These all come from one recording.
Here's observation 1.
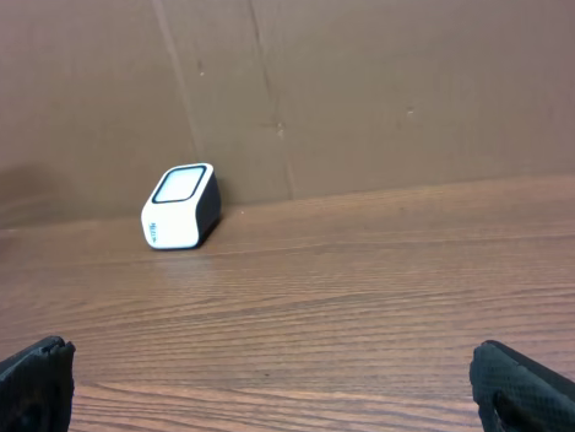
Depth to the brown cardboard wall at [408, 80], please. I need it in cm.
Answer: 54.4 cm
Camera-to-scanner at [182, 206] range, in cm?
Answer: 55.6 cm
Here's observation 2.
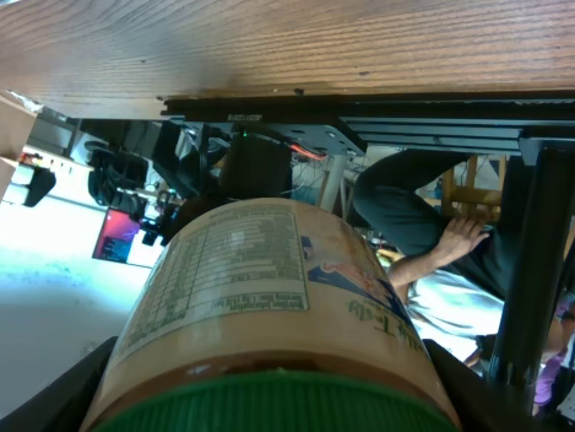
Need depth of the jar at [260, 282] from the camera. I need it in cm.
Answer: 7.6 cm
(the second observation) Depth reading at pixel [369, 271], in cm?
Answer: 8.8 cm
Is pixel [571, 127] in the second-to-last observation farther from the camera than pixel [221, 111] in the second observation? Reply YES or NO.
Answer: YES
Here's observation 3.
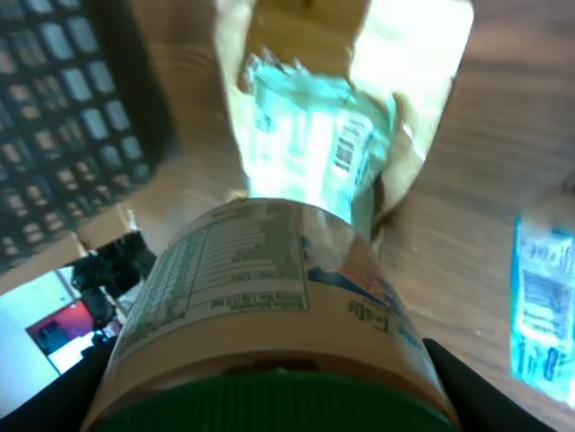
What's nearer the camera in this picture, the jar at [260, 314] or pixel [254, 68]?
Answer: The jar at [260, 314]
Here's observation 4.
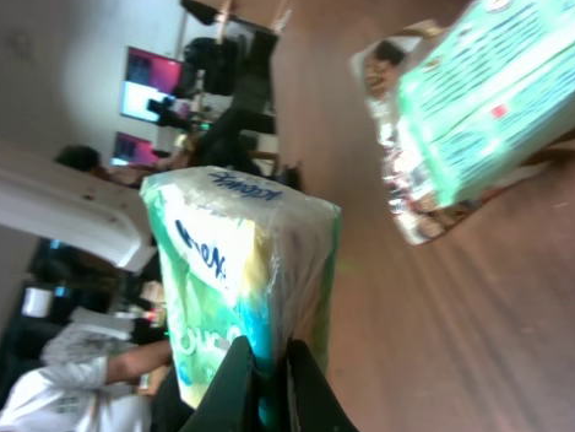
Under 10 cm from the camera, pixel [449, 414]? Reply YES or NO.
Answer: NO
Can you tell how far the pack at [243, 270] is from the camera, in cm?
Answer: 8.5 cm
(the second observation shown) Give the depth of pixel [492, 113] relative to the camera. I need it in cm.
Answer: 23.8 cm
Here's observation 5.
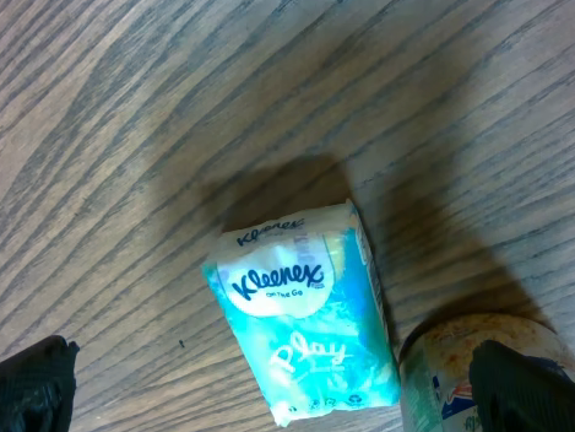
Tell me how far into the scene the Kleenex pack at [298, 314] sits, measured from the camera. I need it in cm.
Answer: 13.0 cm
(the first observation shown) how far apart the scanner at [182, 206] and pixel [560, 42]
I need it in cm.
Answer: 52.9 cm
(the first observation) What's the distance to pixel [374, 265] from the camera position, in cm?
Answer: 44.8 cm
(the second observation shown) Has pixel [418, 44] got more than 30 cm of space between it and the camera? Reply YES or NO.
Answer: NO
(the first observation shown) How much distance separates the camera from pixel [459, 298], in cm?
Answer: 37.2 cm
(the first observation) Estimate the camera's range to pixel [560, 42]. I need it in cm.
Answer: 48.7 cm
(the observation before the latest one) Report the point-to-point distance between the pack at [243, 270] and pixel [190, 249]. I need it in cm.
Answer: 2.8 cm
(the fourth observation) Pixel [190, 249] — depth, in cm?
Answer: 10.7 cm
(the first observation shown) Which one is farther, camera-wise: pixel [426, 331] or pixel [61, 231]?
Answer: Pixel [61, 231]
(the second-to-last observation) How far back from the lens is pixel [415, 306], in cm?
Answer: 25.8 cm
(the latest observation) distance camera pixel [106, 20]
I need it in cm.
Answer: 12.5 cm
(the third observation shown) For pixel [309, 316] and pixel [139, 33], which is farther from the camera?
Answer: Pixel [139, 33]
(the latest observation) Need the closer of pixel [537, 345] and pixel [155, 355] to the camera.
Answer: Pixel [537, 345]
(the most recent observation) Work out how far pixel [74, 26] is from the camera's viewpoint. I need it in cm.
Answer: 12.7 cm
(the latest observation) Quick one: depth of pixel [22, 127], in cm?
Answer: 14.4 cm
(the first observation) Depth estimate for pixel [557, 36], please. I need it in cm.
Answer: 48.5 cm
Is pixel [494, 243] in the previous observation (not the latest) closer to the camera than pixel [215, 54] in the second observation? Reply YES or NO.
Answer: YES
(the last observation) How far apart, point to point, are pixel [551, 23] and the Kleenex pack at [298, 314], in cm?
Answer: 11.3 cm
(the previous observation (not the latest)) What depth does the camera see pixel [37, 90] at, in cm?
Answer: 377.8 cm
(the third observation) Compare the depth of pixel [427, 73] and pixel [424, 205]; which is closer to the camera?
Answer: Pixel [427, 73]
